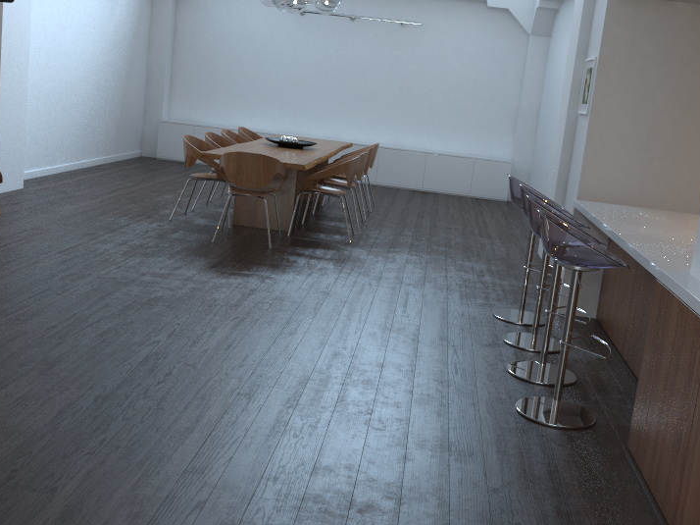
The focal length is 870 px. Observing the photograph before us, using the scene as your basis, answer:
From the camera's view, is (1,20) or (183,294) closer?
(183,294)

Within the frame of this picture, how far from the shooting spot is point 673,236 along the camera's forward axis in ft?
16.4

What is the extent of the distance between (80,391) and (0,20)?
592 cm

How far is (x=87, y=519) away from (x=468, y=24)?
1174cm

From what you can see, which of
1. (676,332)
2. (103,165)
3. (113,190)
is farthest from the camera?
(103,165)

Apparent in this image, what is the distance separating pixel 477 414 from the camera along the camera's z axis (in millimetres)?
4262

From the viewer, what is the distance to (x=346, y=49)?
13669 millimetres

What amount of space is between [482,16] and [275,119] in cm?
366

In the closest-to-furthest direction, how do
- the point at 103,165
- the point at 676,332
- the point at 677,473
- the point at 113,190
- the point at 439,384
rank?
the point at 677,473 < the point at 676,332 < the point at 439,384 < the point at 113,190 < the point at 103,165

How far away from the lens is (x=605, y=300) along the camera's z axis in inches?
245

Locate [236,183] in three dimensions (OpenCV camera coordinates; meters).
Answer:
(-1.00, -0.69, 7.68)

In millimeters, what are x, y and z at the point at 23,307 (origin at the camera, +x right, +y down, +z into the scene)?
(-1935, 266, 5183)

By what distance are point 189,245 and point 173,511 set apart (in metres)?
4.62

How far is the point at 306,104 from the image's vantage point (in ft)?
45.6

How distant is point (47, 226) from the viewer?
25.0ft

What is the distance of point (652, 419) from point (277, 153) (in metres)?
5.67

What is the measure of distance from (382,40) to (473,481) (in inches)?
432

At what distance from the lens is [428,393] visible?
449 cm

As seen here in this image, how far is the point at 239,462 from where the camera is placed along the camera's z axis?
3459mm

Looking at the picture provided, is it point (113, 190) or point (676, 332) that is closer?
point (676, 332)

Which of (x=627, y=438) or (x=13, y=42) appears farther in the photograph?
(x=13, y=42)

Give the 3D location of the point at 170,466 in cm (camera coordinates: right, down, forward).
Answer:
(-69, 78, 336)

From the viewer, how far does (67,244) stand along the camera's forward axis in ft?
22.9
